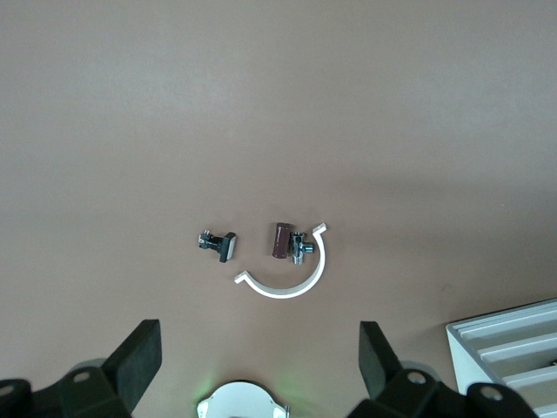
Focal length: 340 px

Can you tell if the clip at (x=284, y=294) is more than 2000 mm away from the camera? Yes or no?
no
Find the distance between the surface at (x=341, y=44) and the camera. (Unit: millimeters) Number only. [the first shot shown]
547
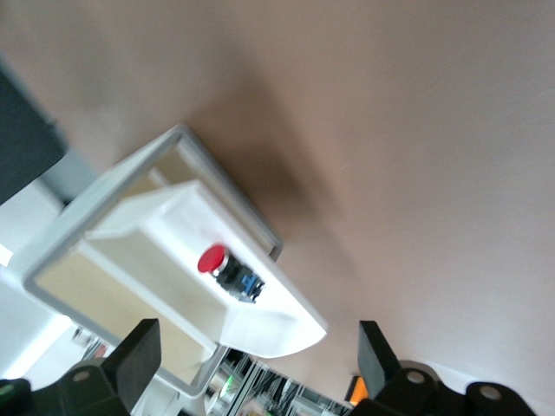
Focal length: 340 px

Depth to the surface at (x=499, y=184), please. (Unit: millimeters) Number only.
330
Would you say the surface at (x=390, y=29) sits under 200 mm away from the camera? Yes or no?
no
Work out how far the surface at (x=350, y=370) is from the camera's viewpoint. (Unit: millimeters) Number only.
989
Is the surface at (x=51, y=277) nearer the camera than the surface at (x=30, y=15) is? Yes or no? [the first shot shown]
no
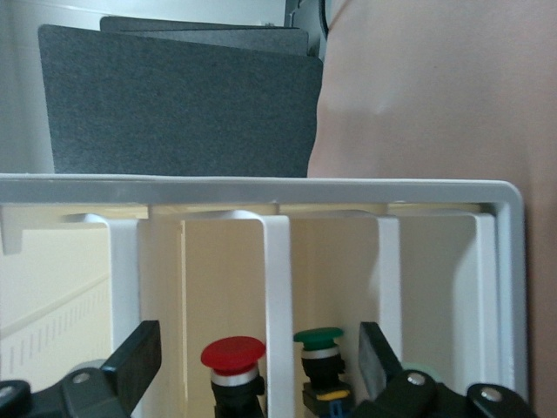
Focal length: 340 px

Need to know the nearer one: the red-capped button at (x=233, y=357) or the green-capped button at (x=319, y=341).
red-capped button
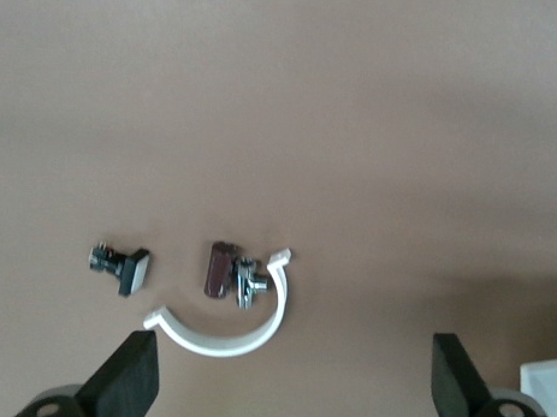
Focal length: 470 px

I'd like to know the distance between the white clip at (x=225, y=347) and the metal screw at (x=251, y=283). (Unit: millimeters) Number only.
100
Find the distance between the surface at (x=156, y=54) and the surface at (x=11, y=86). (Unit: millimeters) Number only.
163
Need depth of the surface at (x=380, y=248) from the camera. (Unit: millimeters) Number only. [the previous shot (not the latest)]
187
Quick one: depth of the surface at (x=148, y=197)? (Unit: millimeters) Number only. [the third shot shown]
151
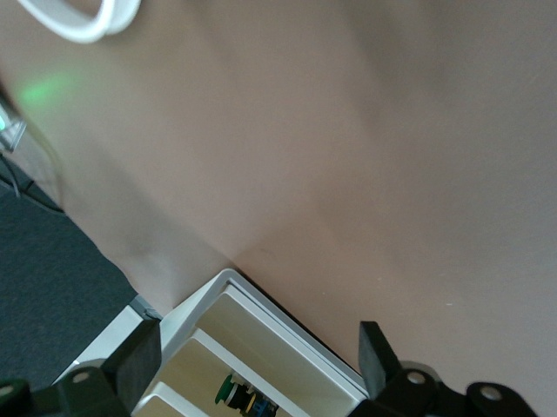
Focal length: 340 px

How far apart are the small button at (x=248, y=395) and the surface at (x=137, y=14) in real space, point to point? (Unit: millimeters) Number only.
435
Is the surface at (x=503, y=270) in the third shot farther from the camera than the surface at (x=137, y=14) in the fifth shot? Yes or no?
no
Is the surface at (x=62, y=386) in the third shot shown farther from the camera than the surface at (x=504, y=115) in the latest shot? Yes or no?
no
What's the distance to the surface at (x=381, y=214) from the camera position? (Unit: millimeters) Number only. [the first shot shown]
616
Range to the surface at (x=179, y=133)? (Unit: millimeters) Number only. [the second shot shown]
509
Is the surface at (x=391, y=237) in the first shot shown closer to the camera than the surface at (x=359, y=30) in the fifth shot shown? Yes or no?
no
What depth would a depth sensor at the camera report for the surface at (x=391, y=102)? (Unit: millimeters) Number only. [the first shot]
568
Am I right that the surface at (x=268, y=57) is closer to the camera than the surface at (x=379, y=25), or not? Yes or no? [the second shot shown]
no
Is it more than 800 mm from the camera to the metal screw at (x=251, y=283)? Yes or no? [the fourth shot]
no
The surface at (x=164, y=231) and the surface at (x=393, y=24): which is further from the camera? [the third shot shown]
surface at (x=393, y=24)
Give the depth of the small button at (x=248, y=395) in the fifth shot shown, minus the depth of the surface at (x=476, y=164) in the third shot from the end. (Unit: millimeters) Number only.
198
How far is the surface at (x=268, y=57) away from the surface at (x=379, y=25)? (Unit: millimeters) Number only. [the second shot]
120
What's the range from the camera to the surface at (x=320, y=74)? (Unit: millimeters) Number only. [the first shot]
559
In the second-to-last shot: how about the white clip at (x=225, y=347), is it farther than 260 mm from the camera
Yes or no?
yes
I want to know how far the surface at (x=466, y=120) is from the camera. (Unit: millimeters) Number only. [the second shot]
300
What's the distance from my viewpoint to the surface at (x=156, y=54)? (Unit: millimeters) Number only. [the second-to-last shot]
487
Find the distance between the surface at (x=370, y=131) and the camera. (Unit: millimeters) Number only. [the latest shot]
211
